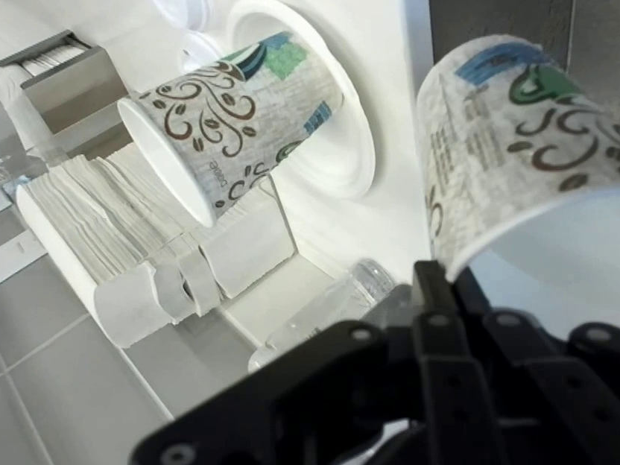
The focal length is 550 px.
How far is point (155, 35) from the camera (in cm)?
52.8
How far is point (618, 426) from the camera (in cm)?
8.6
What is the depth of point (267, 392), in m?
0.101
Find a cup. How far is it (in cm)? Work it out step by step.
Location: (217, 125)
Edge pixels: (196, 71), (280, 162)
Span in pixels = √((280 − 196)² + (162 − 71)²) = 124 px
Physical span ≈ 6.8 cm
Depth = focal length × physical span ÷ span in pixels = 550 × 6.8 ÷ 124 = 30.2 cm
